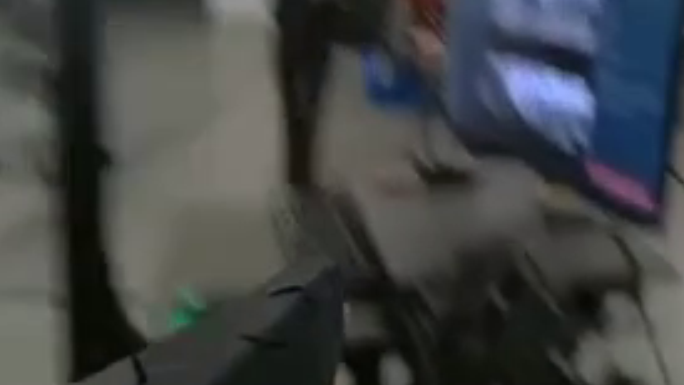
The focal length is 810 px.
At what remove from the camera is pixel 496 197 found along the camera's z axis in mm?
1531

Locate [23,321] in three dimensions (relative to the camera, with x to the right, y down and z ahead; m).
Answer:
(-1.193, 0.493, 3.433)

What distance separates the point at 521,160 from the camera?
4.359 ft

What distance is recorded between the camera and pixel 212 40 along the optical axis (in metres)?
4.820

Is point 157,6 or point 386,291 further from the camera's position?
point 157,6

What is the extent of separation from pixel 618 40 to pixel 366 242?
1.765 ft

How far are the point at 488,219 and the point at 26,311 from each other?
2.598 meters

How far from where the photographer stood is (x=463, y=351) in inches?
32.11

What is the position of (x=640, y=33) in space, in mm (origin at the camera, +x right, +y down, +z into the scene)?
(397, -213, 1022)

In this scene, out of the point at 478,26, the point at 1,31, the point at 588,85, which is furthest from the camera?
the point at 1,31

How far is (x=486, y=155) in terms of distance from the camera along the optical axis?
56.33 inches

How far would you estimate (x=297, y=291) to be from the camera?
0.320 feet

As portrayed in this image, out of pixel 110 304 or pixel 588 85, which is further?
pixel 588 85

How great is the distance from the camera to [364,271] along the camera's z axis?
131.6cm

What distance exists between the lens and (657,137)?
3.315 feet

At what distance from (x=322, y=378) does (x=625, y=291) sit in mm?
1233

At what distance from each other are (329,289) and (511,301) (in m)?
0.592

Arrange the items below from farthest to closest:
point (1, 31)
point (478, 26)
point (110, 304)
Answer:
point (1, 31)
point (478, 26)
point (110, 304)

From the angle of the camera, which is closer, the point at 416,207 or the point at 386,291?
the point at 386,291

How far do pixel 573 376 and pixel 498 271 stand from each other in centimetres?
11.3

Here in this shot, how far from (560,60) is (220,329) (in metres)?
1.189

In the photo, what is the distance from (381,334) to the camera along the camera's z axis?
1194 mm

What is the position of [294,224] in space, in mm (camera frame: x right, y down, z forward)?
(-78, 58, 1513)
